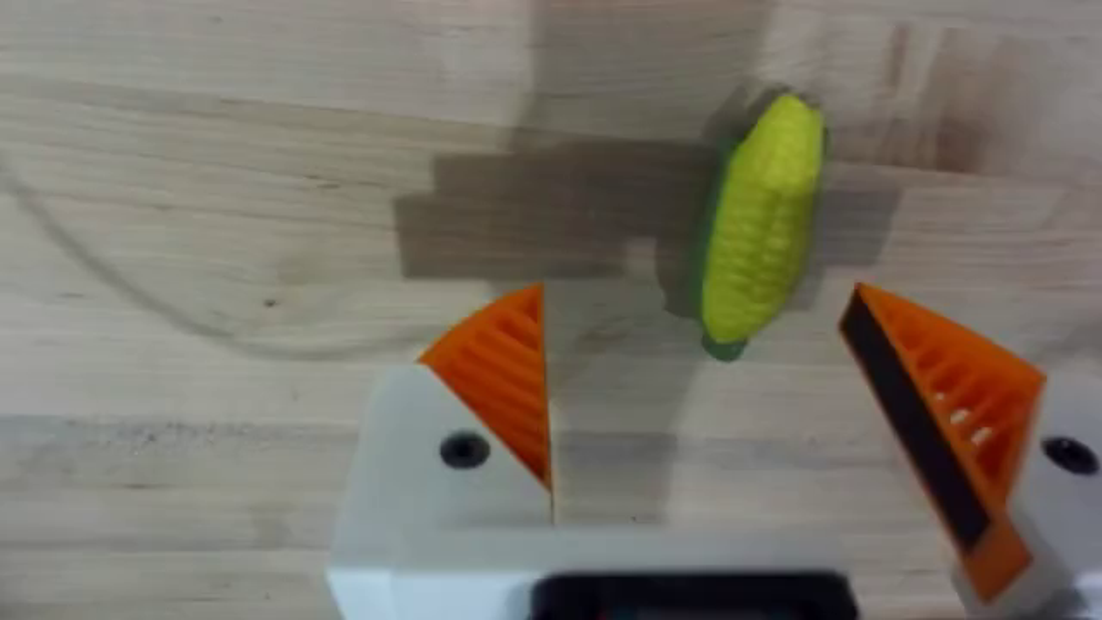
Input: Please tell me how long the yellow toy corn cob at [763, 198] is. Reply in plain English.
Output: It comes to about 9.3 centimetres.
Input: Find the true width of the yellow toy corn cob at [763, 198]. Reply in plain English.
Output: 3.2 centimetres, roughly.
